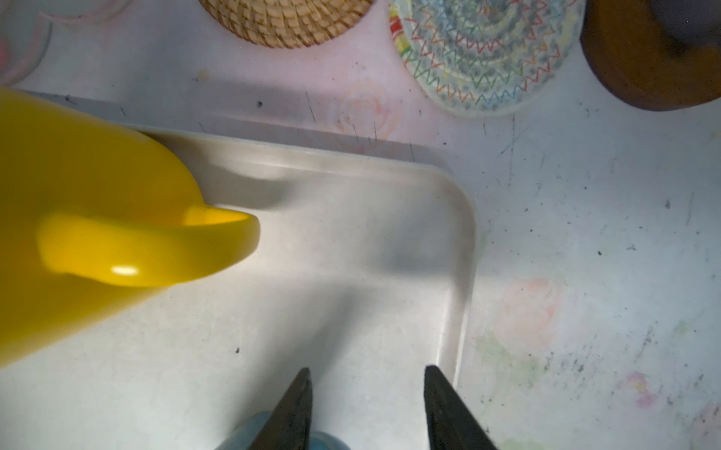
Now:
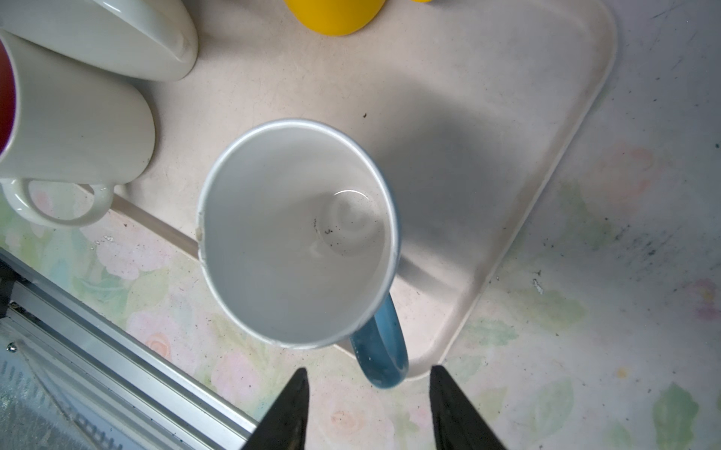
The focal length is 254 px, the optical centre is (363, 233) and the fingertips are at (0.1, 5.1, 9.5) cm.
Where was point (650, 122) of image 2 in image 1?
[534, 251]
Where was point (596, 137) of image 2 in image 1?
[491, 284]
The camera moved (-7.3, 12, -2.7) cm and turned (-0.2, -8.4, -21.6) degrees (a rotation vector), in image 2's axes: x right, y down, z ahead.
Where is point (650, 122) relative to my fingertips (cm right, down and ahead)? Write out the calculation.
Match in image 1: (534, 251)
Lens distortion: small
With the camera's turn undone = (534, 251) rotated by (0.2, 8.4, 21.6) degrees = (572, 328)
Shift in y = 328 − 122 = 206 px
Pixels from centre = 328 − 233 = 95 px
Depth = (focal length × move down − pixels from centre × move ahead) ÷ shift = (254 × 12 − 95 × (-2.7)) ÷ 206 = (3048 − (-256.5)) ÷ 206 = 3304.5 ÷ 206 = 16.0 cm
Right of the camera ≈ 18.2 cm
Down from the camera ≈ -6.7 cm
From the fingertips = (right, down, depth) − fingertips = (18.2, -6.7, 16.0) − (0.1, 5.1, 9.5) = (18.1, -11.8, 6.5) cm
Would closing now pinch that exact spot? no
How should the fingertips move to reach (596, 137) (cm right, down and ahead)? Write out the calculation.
Match in image 1: (491, 284)
Lens distortion: small
With the camera's turn undone = (491, 284) rotated by (0.2, 8.4, 21.6) degrees = (510, 342)
Shift in y = 342 − 137 = 205 px
Pixels from centre = 342 − 233 = 109 px
Depth = (focal length × move down − pixels from centre × move ahead) ÷ shift = (254 × 12 − 109 × (-2.7)) ÷ 205 = (3048 − (-294.3)) ÷ 205 = 3342.3 ÷ 205 = 16.3 cm
Right of the camera ≈ 15.0 cm
Down from the camera ≈ -5.8 cm
From the fingertips = (right, down, depth) − fingertips = (15.0, -5.8, 16.3) − (0.1, 5.1, 9.5) = (14.9, -10.9, 6.8) cm
Would closing now pinch that exact spot? no
